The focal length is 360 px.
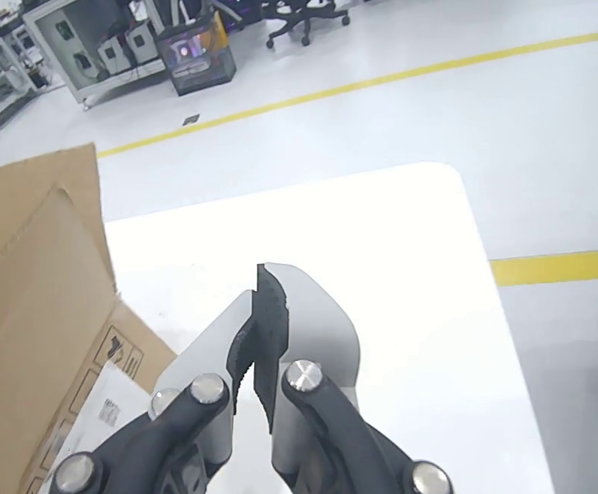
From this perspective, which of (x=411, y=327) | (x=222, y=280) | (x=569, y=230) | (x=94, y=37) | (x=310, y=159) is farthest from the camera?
(x=94, y=37)

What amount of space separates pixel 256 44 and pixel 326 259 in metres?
3.340

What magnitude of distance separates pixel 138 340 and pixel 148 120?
2.854 metres

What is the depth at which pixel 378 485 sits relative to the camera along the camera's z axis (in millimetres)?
63

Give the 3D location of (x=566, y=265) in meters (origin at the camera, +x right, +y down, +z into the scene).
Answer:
(0.760, 0.051, 1.065)

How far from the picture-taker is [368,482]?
0.206 feet

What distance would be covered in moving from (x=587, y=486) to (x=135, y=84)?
4.095 meters

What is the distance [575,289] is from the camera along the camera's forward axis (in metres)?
0.999

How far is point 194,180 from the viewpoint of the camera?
6.468 feet

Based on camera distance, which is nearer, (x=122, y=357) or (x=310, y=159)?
(x=122, y=357)

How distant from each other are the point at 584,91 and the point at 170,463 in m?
2.118

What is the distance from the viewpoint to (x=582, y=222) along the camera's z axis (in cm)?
115.1

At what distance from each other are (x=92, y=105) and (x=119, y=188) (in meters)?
1.889

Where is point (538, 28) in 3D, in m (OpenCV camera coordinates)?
(1.315, -1.201, 2.141)

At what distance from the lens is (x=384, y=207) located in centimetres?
50.3

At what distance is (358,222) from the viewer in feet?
1.623

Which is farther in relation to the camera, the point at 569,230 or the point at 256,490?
the point at 569,230

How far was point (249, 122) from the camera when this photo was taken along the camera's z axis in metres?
2.257

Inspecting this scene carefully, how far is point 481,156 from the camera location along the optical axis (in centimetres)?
150.5

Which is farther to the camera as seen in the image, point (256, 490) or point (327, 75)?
point (327, 75)

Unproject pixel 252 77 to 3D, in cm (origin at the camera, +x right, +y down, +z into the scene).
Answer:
(-36.3, -125.6, 277.9)

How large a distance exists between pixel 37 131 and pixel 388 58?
3.272m

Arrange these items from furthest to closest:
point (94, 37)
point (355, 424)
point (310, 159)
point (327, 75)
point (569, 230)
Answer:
1. point (94, 37)
2. point (327, 75)
3. point (310, 159)
4. point (569, 230)
5. point (355, 424)
